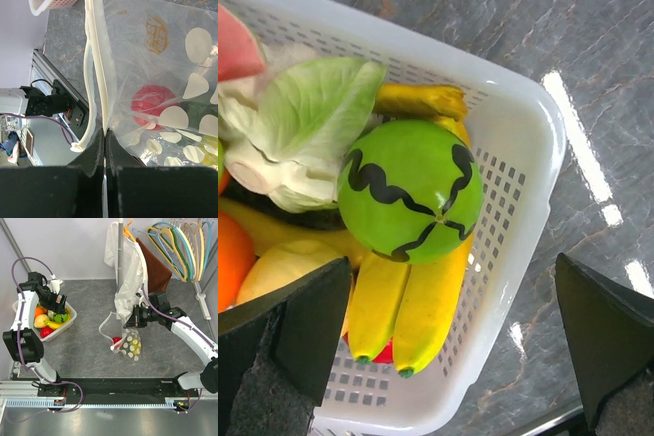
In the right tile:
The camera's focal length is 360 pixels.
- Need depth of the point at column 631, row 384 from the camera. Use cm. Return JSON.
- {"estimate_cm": 8.1}
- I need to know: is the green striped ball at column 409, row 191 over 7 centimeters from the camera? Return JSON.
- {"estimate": true}
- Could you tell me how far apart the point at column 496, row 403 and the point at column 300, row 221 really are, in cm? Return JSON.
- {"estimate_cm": 29.6}
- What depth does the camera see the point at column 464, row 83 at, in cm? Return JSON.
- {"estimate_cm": 19.0}
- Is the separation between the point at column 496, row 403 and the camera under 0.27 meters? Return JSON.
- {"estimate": false}
